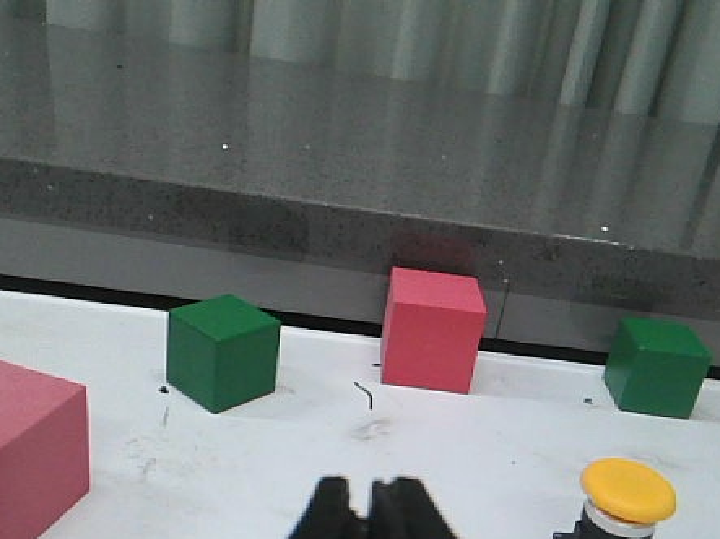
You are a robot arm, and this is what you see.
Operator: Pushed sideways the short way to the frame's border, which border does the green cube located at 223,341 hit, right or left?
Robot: left
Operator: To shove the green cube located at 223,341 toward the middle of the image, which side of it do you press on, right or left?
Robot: left
